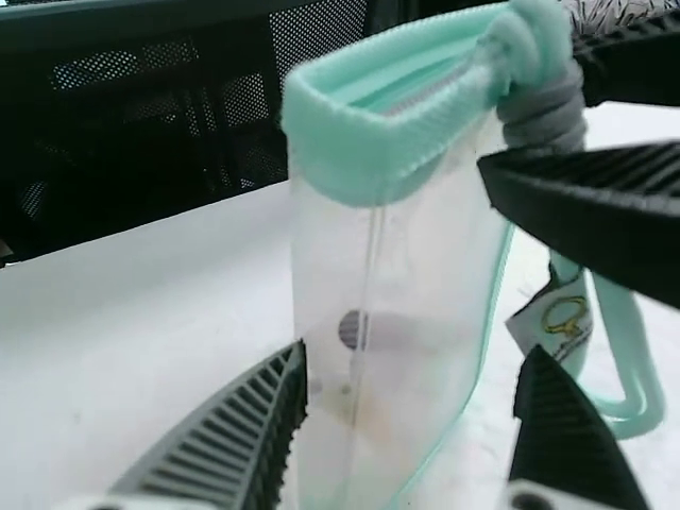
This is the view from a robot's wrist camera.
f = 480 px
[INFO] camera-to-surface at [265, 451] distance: 93 millimetres.
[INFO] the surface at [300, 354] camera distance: 126 millimetres.
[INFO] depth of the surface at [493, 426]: 265 millimetres.
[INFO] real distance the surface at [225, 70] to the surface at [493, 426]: 372 millimetres.
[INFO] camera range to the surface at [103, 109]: 432 millimetres.
